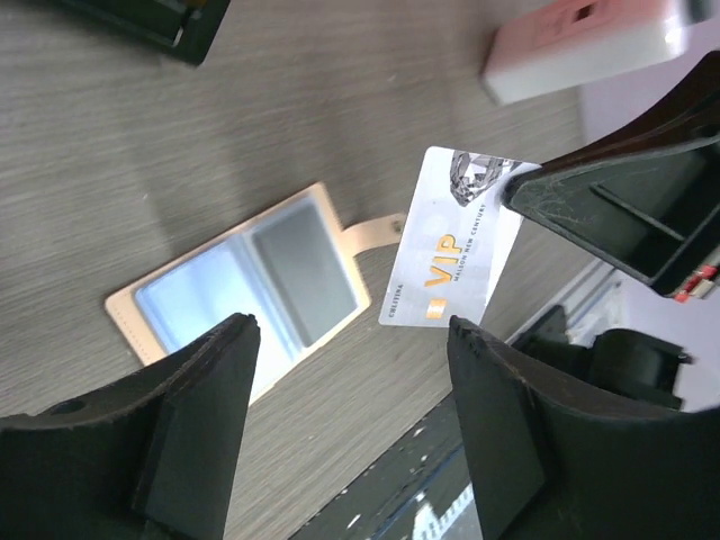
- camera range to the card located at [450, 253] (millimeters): 195
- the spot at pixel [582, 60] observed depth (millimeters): 377
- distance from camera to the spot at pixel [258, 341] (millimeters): 150
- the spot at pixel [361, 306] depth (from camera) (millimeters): 342
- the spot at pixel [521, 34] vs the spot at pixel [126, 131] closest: spot at pixel [126, 131]
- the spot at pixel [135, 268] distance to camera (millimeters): 237
